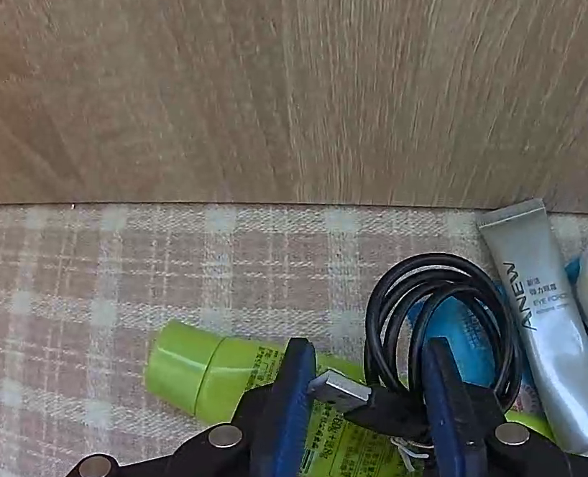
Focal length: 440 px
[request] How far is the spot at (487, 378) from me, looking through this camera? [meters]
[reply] 0.130
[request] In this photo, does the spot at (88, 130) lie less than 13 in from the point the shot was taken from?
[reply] yes
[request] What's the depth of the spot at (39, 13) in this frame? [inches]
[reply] 3.8
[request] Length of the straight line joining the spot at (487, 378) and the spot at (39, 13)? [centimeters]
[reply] 17.6
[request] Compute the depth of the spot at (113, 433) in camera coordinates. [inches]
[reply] 5.6
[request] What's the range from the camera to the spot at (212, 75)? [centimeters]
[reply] 11.5
